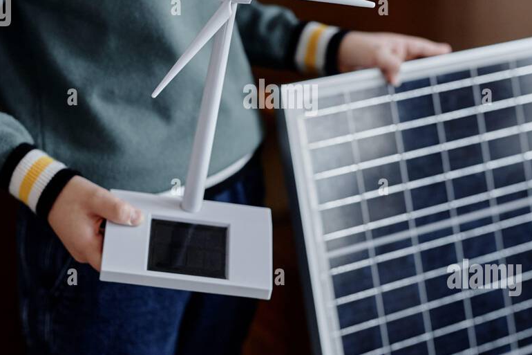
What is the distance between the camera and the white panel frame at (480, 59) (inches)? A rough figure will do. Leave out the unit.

57

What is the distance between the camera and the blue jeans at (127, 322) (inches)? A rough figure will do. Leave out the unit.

54

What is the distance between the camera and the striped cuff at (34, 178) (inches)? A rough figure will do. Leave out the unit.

48

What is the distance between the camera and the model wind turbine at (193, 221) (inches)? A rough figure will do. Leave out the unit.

48

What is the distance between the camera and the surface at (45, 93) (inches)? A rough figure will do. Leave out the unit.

52

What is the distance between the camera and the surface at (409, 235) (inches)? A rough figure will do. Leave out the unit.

57

